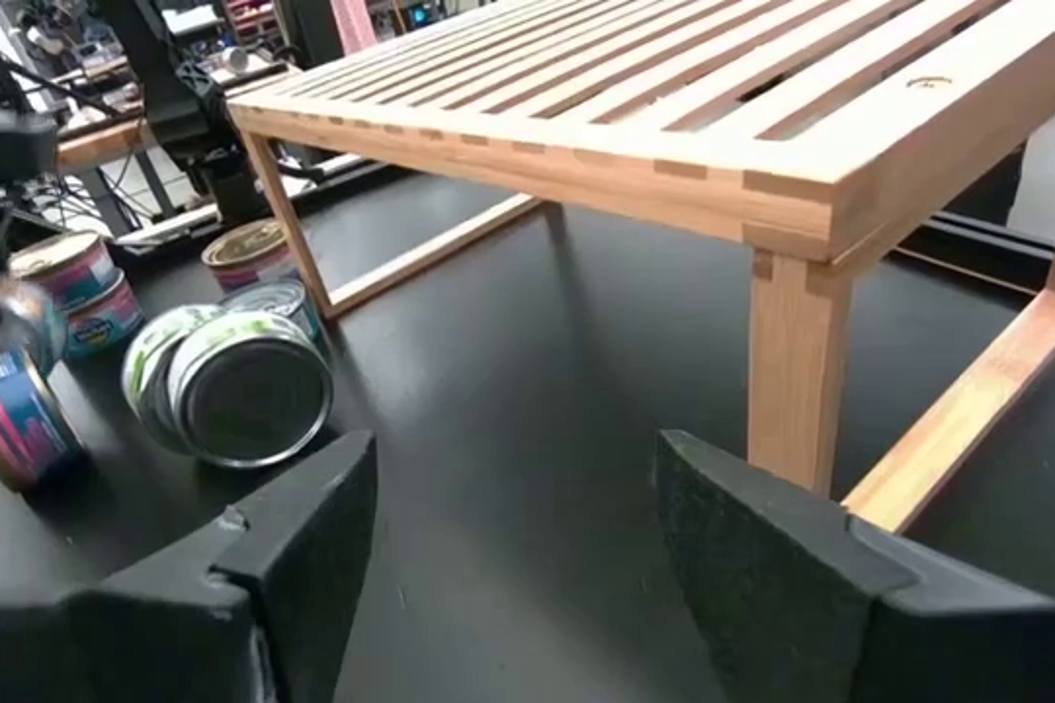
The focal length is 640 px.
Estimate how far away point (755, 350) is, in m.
0.160
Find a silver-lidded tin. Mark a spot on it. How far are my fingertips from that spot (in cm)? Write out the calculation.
Where the fingertips would meet: pixel (516, 460), depth ~ 10.9 cm
Silver-lidded tin: pixel (249, 372), depth ~ 33.5 cm
Ahead = object depth - fingertip depth = 33.5 - 10.9 = 22.6 cm
Right of the fingertips ~ -11.9 cm
Down from the fingertips ~ -0.8 cm
Distance = sqrt(ahead**2 + right**2 + down**2) = sqrt(22.6**2 + (-11.9)**2 + (-0.8)**2) = 25.6 cm
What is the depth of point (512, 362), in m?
0.396
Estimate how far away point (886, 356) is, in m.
0.322
